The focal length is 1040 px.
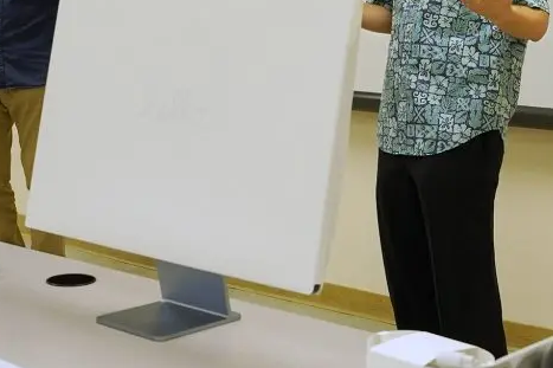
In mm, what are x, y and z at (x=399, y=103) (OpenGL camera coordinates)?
(265, 173, -2235)

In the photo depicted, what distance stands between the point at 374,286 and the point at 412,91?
1493mm

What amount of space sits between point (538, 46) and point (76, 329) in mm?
2063

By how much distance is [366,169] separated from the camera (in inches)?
141

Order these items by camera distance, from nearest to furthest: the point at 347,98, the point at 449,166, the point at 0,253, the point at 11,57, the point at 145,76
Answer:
the point at 347,98 → the point at 145,76 → the point at 0,253 → the point at 449,166 → the point at 11,57

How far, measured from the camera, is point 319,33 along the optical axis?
1167 mm

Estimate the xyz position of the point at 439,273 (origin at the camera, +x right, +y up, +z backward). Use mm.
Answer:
(356, -196, -2259)

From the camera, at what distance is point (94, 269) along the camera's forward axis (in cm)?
166

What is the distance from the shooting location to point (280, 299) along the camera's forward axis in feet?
12.3

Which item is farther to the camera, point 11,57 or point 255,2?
point 11,57

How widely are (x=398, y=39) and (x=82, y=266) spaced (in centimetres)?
91

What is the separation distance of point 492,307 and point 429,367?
49.3 inches

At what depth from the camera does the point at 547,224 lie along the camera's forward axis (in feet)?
10.3

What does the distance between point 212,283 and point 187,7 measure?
368mm

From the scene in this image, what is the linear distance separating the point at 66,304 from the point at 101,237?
0.13 m

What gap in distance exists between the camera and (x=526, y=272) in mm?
3193

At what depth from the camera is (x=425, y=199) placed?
2204mm

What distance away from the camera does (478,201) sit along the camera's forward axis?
223 centimetres

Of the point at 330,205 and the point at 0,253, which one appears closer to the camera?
the point at 330,205

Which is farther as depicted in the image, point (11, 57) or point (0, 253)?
point (11, 57)

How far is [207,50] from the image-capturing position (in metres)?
1.28

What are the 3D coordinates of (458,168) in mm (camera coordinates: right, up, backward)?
(384, 32, -2181)

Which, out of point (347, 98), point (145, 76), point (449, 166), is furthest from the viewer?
point (449, 166)
